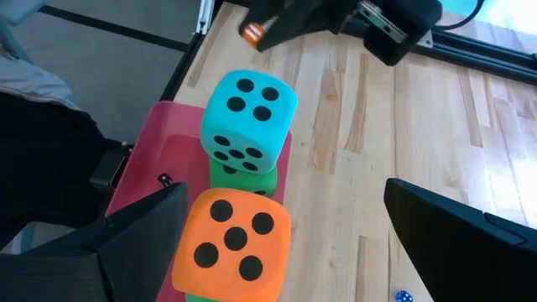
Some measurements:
- Taking the green die seen at (230,179) as zero, is the gripper's sideways error toward the camera's right or left?
A) left
B) right
- B
- Sweeping a ruler's edge bottom-to-top across the picture, which object does it meet first, the orange die seen at (230,263) or the orange-red die seen at (254,30)?
A) the orange-red die
B) the orange die
- B
- If a second camera were placed far out along the first camera's view direction, facing back at it, which object would it see as closer, the orange die seen at (230,263) or the green die seen at (230,179)?
A) the orange die
B) the green die
- B
